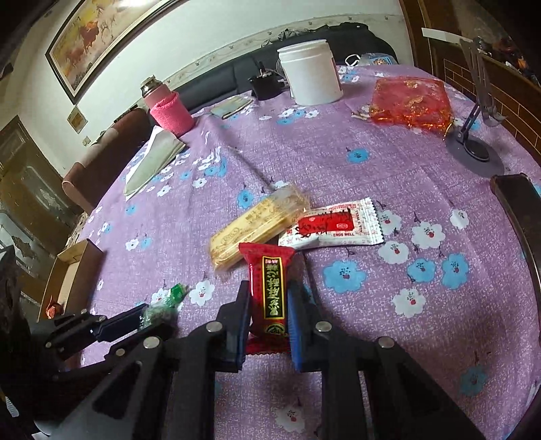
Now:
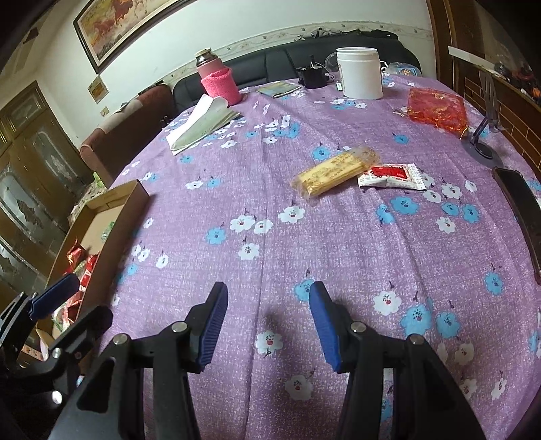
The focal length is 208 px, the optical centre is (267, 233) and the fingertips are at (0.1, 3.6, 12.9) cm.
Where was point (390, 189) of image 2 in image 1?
[327, 248]
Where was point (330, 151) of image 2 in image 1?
[253, 195]
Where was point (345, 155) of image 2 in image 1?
[265, 205]
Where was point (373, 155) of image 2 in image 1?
[302, 200]
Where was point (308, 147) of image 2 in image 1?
[234, 189]
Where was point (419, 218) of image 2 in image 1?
[363, 296]
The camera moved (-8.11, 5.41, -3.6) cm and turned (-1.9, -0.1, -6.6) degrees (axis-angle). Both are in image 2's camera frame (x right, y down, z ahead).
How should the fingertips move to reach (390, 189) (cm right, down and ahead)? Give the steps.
In image 1: (327, 248)
Lens distortion: too large to triangulate
Estimated depth ~ 17.6 cm
Right of the camera ~ 12.2 cm
Down from the camera ~ -4.4 cm
From the fingertips = (right, down, depth) - fingertips = (12.2, -4.4, 17.6) - (0.1, 3.6, 12.9) = (12.1, -8.0, 4.7) cm
Is that point where the fingertips would close? no
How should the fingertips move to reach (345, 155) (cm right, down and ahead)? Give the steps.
In image 1: (265, 205)
Lens distortion: too large to triangulate
Estimated depth ~ 19.7 cm
Right of the camera ~ 8.3 cm
Down from the camera ~ -8.1 cm
From the fingertips = (right, down, depth) - fingertips = (8.3, -8.1, 19.7) - (0.1, 3.6, 12.9) = (8.2, -11.7, 6.8) cm
Is that point where the fingertips would close? no
